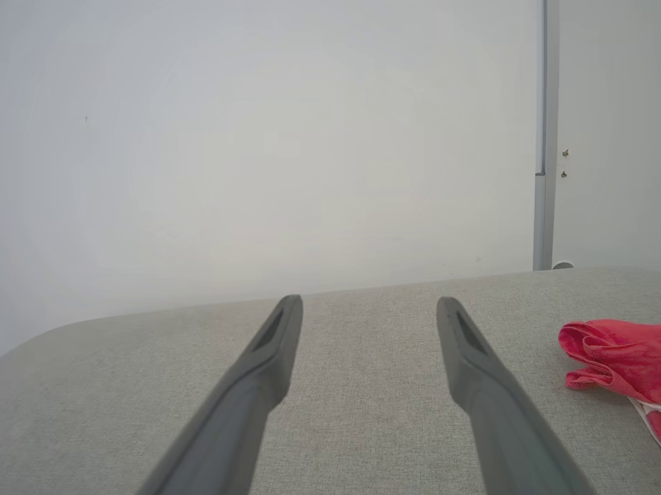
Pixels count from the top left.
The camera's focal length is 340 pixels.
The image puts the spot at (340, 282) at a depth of 697 millimetres.
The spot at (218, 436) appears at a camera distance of 68 millimetres.
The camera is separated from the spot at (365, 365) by 335 millimetres.
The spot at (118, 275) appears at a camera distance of 764 millimetres.
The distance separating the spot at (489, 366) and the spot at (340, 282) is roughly 626 millimetres.
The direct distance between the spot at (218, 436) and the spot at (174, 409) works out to 334 millimetres.
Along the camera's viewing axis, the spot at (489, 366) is 72 millimetres out.
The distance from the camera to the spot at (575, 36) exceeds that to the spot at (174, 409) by 133 millimetres.
